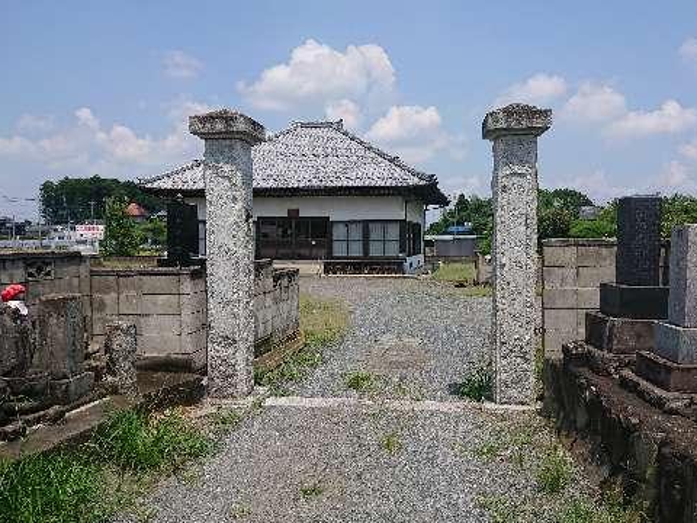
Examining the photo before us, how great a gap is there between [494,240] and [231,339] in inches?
121

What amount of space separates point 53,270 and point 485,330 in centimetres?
839

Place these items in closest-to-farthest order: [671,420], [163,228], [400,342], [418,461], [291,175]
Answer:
1. [671,420]
2. [418,461]
3. [400,342]
4. [291,175]
5. [163,228]

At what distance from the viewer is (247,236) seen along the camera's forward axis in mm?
6635

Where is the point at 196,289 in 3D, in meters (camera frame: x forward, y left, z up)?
(7.07, 1.79, -0.34)

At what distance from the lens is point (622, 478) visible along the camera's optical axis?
3.89 m

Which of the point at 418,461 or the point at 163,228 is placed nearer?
the point at 418,461

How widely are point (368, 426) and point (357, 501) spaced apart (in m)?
1.61

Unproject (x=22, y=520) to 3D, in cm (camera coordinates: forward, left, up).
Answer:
(358, 191, -152)

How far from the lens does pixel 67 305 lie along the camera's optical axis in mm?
5431

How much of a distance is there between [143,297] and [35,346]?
1799mm

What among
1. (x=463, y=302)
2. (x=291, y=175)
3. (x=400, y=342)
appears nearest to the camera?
(x=400, y=342)

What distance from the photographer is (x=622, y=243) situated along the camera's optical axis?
6.37m

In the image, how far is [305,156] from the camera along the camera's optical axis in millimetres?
26295

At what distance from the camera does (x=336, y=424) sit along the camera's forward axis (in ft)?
19.2

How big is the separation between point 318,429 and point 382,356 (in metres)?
3.78

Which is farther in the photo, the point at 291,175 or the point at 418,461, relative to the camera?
the point at 291,175

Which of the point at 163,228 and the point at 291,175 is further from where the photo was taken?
the point at 163,228

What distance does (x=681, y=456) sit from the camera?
10.8 ft

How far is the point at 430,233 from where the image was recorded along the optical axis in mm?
62725

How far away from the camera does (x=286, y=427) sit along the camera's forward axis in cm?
582

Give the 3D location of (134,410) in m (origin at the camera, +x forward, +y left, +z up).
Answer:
(5.48, 1.95, -1.36)

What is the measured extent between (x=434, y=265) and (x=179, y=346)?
24.9 metres
